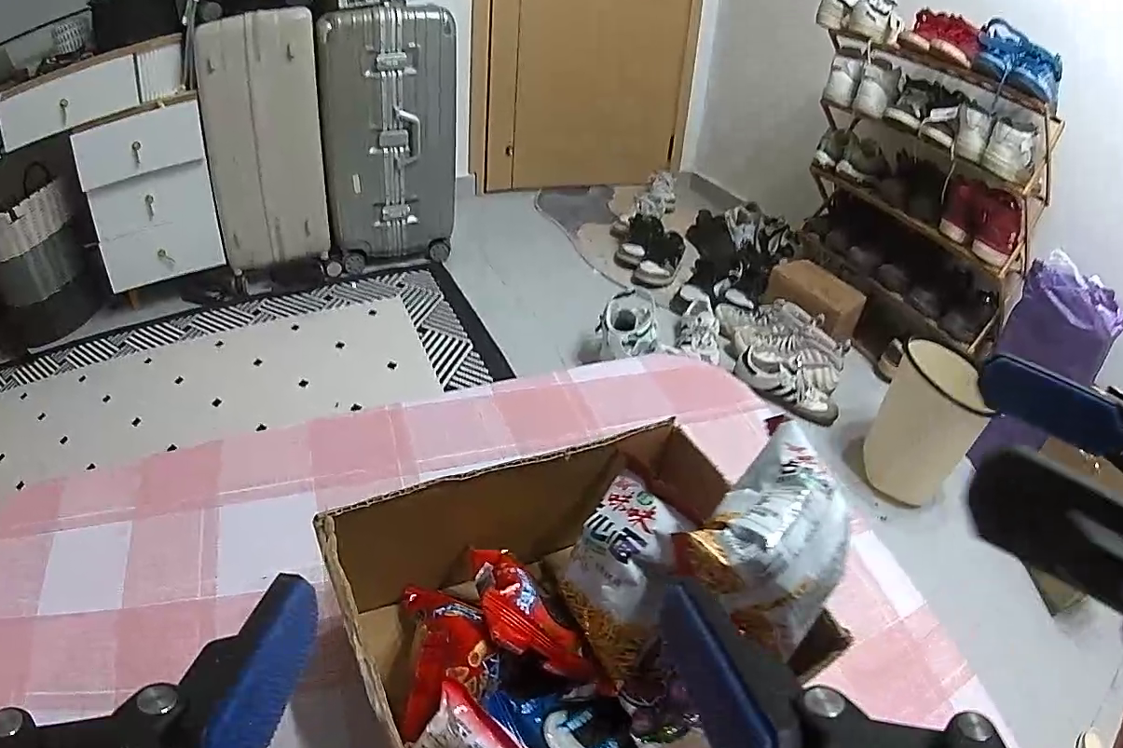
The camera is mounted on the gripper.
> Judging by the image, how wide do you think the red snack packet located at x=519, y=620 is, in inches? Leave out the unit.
1.2
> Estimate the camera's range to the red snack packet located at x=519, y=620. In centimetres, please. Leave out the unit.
24.9
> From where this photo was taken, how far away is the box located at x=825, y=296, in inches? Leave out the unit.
49.2
